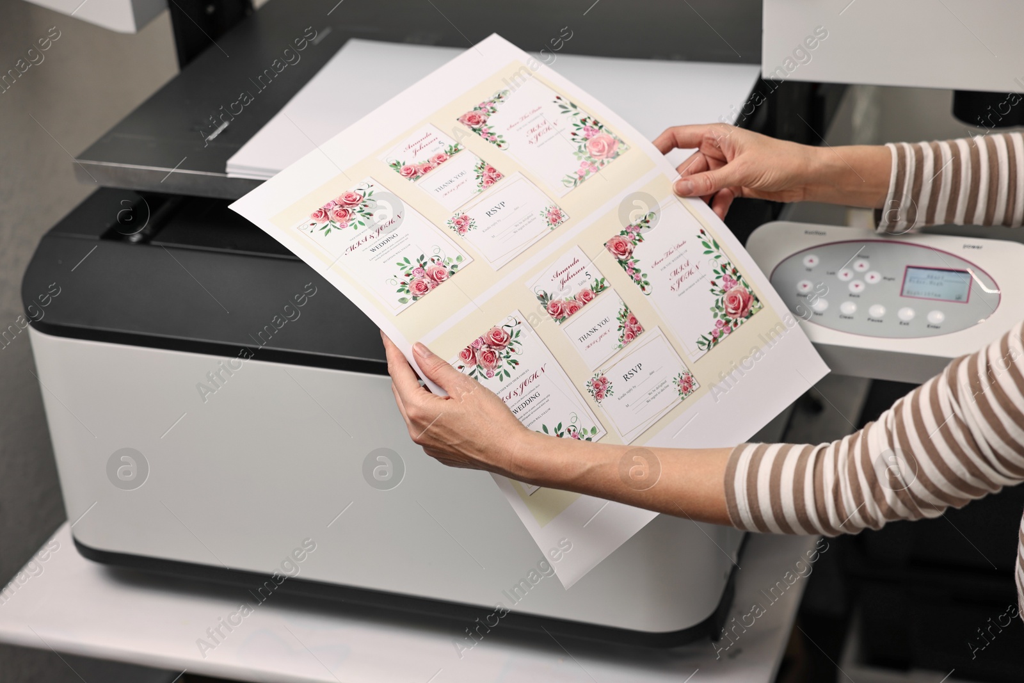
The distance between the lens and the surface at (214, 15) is 1.62 m.
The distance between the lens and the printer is 1.32 m.
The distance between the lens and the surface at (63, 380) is 1.35 m.
